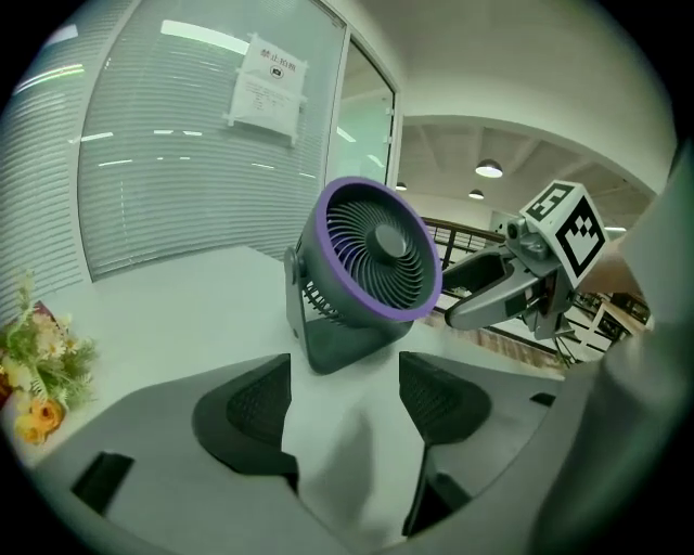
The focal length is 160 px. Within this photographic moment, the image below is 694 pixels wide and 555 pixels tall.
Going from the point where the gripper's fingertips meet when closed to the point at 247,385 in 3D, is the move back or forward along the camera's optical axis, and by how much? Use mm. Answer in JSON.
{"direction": "back", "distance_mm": 64}

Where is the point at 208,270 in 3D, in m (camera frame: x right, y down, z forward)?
(-0.376, -0.021, 0.371)

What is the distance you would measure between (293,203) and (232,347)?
79.1 centimetres

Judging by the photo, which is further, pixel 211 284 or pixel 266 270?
pixel 266 270

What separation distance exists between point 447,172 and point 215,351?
554.8cm

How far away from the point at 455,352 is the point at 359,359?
141 mm

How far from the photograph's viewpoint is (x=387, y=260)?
0.146 m

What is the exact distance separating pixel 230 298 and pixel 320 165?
89.5 cm

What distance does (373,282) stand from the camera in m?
0.139

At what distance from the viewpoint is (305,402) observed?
12.8 cm

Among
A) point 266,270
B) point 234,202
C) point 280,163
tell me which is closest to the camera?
point 266,270

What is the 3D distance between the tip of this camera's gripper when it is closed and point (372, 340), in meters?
0.109

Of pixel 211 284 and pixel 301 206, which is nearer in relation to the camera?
pixel 211 284

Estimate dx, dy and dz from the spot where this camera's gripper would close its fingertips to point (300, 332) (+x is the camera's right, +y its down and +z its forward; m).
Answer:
(-0.054, 0.000, 0.046)

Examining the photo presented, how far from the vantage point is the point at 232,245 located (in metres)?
0.605

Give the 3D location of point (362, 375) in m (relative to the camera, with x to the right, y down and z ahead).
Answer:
(0.017, 0.106, 0.164)

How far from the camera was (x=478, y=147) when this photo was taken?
2769 mm

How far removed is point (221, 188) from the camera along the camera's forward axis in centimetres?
49.1

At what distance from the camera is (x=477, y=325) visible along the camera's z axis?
10.7 centimetres

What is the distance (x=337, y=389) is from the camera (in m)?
0.145

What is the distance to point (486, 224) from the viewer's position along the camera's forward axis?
387.6cm

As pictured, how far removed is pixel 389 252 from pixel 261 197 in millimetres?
732

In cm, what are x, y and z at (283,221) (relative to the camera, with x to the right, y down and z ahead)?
(-32.2, -28.7, 78.1)

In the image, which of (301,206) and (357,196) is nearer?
(357,196)

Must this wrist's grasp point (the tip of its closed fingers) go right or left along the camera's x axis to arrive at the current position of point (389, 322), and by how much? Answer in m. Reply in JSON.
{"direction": "right", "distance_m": 0.026}

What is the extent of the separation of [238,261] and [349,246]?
460mm

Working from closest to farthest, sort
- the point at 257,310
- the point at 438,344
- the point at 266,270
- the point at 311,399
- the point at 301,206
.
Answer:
the point at 311,399
the point at 438,344
the point at 257,310
the point at 266,270
the point at 301,206
